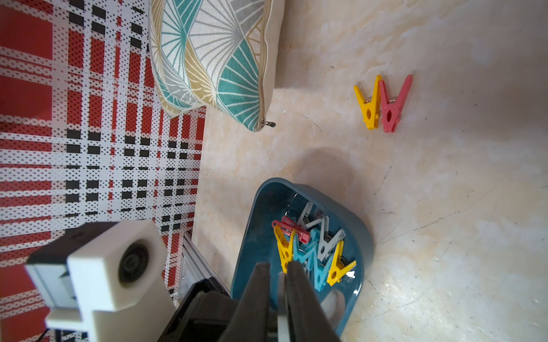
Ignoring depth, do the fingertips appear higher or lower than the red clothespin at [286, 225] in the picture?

In the picture, the fingertips appear lower than the red clothespin at [286, 225].

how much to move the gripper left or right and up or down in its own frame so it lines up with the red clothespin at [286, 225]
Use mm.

In the end effector's frame, pointing the fingers straight at the red clothespin at [286, 225] calls for a shift of 10 millimeters to the right and 99 millimeters down.

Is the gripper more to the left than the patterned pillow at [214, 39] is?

no

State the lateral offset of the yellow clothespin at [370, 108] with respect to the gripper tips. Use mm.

101 millimeters to the right to line up with the yellow clothespin at [370, 108].

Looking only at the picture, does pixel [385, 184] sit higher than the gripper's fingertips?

Yes.

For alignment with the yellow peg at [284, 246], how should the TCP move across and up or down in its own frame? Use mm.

To center the yellow peg at [284, 246] on the tool axis, the gripper moves 7 millimeters to the right and 123 millimeters down.

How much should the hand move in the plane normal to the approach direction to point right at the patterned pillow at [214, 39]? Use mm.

The in-plane displacement from the gripper axis to the patterned pillow at [214, 39] amounts to 77 millimeters to the left and 113 millimeters up.

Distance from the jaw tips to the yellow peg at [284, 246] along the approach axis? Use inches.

5 inches or so.

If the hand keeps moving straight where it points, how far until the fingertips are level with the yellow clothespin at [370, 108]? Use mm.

Still 161 millimeters.

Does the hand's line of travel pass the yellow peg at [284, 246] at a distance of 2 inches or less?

no

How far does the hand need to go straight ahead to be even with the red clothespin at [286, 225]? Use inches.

Around 6 inches to go.

